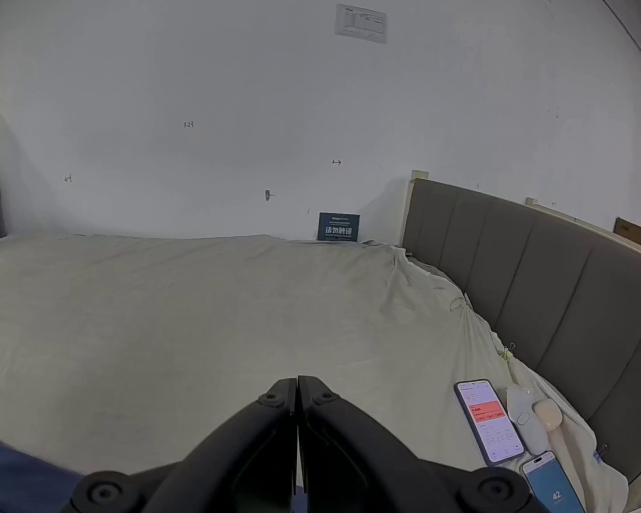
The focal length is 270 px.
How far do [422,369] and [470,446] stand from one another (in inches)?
6.57

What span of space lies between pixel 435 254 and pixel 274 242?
0.593m

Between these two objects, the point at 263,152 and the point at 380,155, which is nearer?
the point at 263,152

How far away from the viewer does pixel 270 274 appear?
2.523 feet

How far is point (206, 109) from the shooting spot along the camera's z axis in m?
0.925

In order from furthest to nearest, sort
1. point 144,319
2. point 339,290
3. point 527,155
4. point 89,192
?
point 527,155 → point 89,192 → point 339,290 → point 144,319

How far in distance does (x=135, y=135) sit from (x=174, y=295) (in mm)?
791

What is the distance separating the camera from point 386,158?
110.8 centimetres

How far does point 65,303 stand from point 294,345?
0.565 metres

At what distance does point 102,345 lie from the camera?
1.266 feet

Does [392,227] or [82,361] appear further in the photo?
[392,227]

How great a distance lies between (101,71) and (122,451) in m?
1.375

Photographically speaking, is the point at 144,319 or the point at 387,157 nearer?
the point at 144,319

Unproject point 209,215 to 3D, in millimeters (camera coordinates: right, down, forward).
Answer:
(-461, -172, 1074)

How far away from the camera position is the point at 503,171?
47.35 inches

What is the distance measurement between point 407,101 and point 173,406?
1278 mm

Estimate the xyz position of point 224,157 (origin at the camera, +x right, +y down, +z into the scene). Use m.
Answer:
(-0.379, -0.397, 1.007)

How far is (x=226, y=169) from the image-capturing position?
3.364 ft

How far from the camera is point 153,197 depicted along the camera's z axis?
3.296 feet

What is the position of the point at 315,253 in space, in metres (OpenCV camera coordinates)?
(-0.018, -0.009, 0.964)

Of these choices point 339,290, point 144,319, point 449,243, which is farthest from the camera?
point 449,243

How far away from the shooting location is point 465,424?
337mm

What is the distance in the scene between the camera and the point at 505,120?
1.103m
